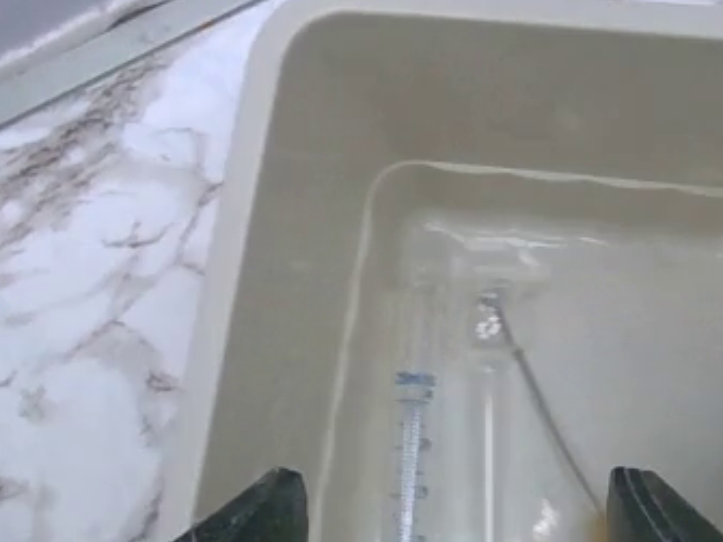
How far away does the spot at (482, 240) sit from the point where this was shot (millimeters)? 423
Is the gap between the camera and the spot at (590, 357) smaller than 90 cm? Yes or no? yes
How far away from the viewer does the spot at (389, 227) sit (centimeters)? 41.3
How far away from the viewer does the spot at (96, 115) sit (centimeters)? 49.5
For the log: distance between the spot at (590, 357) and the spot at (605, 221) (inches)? 2.4
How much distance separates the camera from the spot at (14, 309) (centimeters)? 47.3
